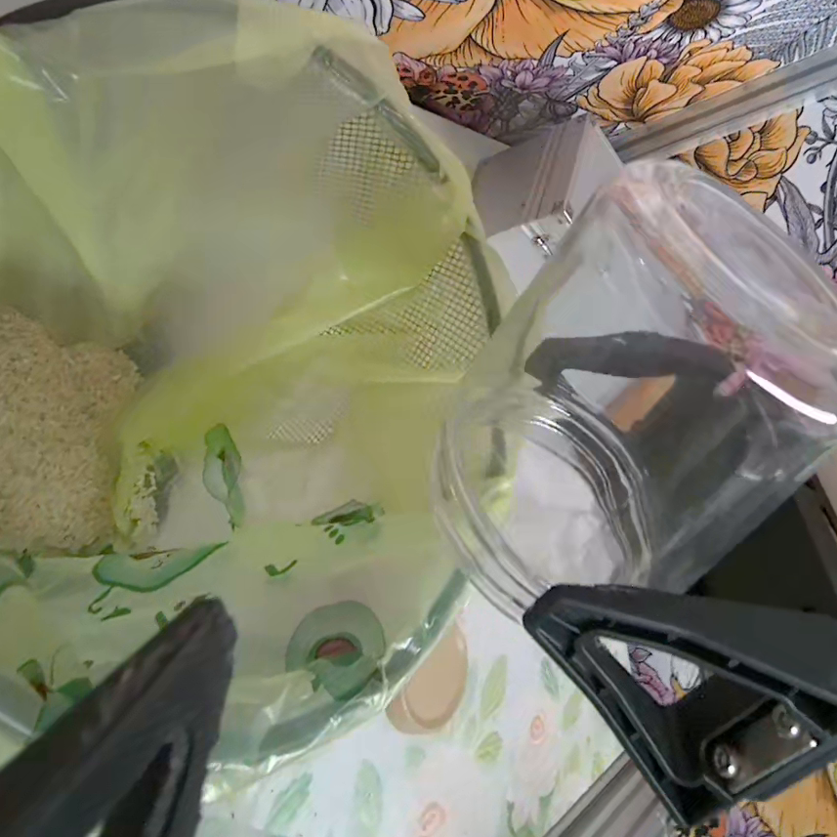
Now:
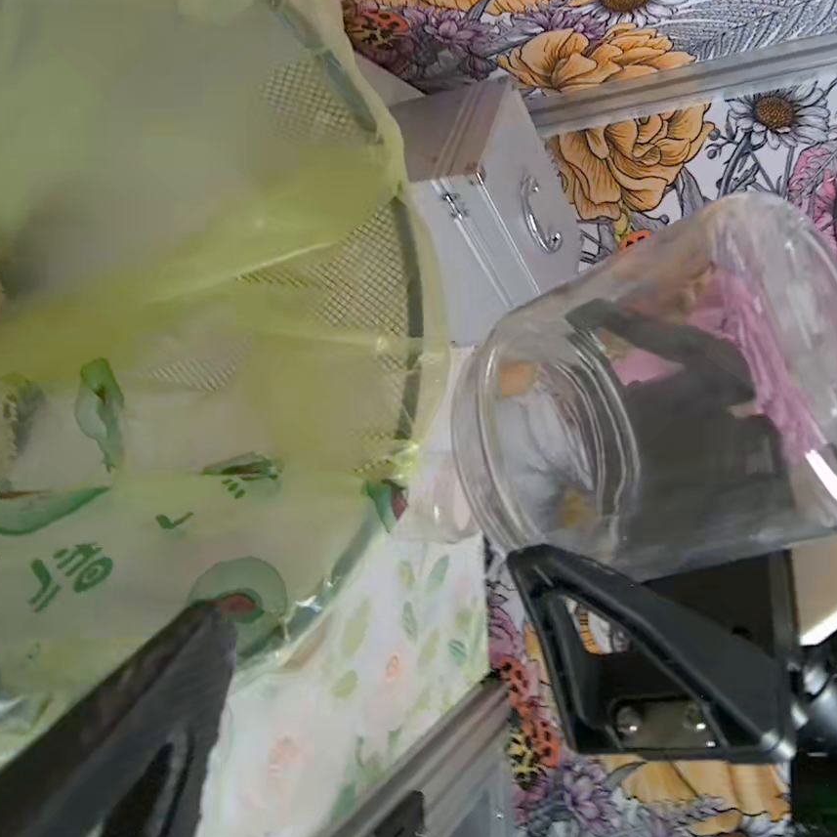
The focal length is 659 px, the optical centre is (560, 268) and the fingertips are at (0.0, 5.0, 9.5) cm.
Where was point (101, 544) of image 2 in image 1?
[216, 595]
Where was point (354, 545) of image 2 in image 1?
[450, 586]
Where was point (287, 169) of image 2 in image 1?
[364, 221]
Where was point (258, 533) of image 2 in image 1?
[357, 577]
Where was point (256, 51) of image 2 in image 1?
[318, 111]
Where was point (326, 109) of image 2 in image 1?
[392, 158]
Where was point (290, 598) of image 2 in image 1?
[388, 641]
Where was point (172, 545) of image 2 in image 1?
[278, 592]
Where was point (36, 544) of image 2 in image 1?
[162, 598]
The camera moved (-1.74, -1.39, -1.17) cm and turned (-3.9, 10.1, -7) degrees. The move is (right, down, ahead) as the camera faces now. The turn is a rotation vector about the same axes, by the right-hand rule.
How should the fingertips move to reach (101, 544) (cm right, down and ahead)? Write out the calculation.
Match in image 1: (216, 595)
Lens distortion: small
With the camera's turn undone = (216, 595) rotated by (3.9, -10.1, 7) degrees = (25, 522)
Disparity in x = 25 − 101 = -76 px
Pixels from centre = 25 − 560 = -535 px
Depth = (focal length × move right − pixels from centre × move ahead) ÷ disparity = (659 × (-1.74) − (-535) × (-1.17)) ÷ (-76) = (-1146.66 − 625.95) ÷ (-76) = -1772.61 ÷ (-76) = 23.3 cm
Right of the camera ≈ -16.2 cm
Down from the camera ≈ 9.2 cm
From the fingertips = (right, down, depth) − fingertips = (-16.2, 9.2, 23.3) − (0.0, 5.0, 9.5) = (-16.2, 4.2, 13.8) cm
Would closing now pinch that exact spot? no
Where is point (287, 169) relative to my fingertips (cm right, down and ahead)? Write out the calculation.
Match in image 1: (364, 221)
Lens distortion: small
With the camera's turn undone = (364, 221) rotated by (3.9, -10.1, 7) degrees = (238, 138)
Disparity in x = 238 − 287 = -49 px
Pixels from centre = 238 − 560 = -322 px
Depth = (focal length × move right − pixels from centre × move ahead) ÷ disparity = (659 × (-1.74) − (-322) × (-1.17)) ÷ (-49) = (-1146.66 − 376.74) ÷ (-49) = -1523.4 ÷ (-49) = 31.1 cm
Right of the camera ≈ -12.9 cm
Down from the camera ≈ -4.4 cm
From the fingertips = (right, down, depth) − fingertips = (-12.9, -4.4, 31.1) − (0.0, 5.0, 9.5) = (-12.9, -9.4, 21.6) cm
Would closing now pinch that exact spot? no
